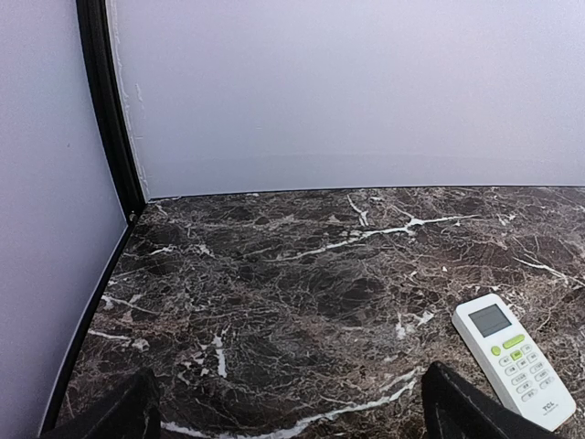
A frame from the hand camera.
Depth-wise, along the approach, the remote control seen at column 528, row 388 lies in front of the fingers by 3.5 cm.
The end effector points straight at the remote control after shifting 18.0 cm right and 9.3 cm down.
